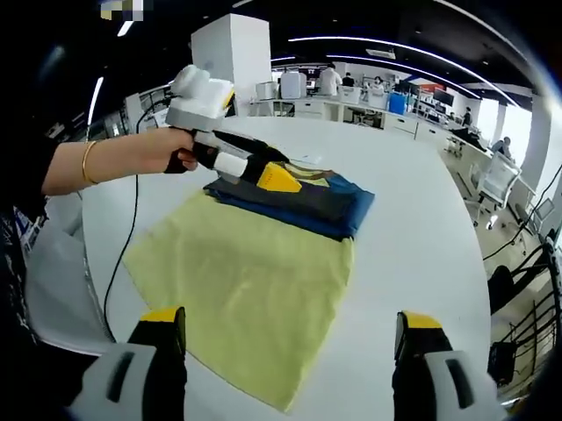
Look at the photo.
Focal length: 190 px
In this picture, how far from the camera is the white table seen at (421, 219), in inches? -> Depth: 11.6 inches.
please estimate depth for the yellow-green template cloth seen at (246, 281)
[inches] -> It's about 8.8 inches away.
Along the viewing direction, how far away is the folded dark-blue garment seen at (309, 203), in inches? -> 12.9 inches.
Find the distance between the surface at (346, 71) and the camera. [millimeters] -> 4588 millimeters.
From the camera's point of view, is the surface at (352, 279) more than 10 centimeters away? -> Yep
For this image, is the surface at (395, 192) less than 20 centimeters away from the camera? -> Nope
